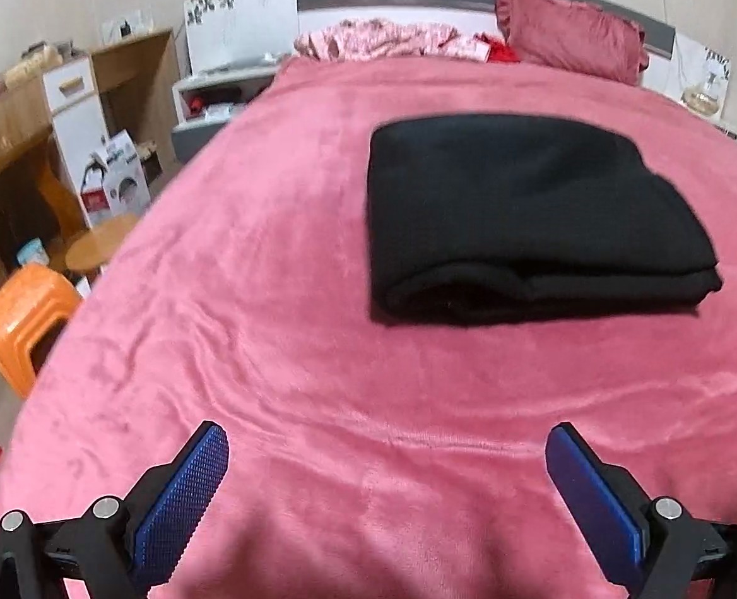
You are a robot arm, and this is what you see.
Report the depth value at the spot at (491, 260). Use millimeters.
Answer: 233 mm
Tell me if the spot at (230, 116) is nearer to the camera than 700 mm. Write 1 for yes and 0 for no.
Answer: 0
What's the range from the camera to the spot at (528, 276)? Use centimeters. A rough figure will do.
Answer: 24 cm
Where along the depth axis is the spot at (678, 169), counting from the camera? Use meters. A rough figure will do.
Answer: 0.49 m
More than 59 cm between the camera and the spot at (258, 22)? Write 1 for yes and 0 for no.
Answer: 1
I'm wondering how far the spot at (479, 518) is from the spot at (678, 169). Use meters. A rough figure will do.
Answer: 0.67 m
